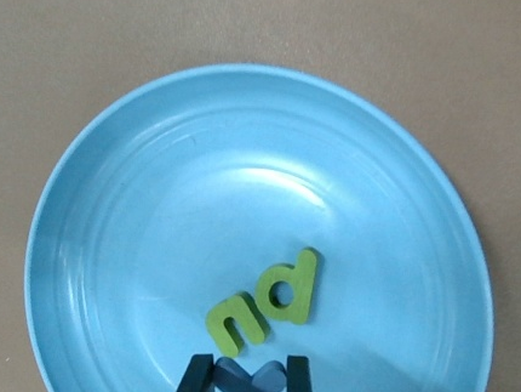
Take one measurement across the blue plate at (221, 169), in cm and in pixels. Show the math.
Actual span: about 18.8 cm
Edges: (29, 240), (484, 261)
Apparent span = sqrt((484 - 29)^2 + (261 - 240)^2) = 455 px
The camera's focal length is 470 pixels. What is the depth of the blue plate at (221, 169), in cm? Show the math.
Depth = focal length * actual span / apparent span = 470 * 18.8 / 455 = 19.4 cm
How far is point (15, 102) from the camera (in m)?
0.23
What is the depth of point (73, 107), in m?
0.23
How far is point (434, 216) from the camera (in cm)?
17.0
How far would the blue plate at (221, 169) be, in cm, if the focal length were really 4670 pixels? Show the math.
Depth = focal length * actual span / apparent span = 4670 * 18.8 / 455 = 193.0 cm
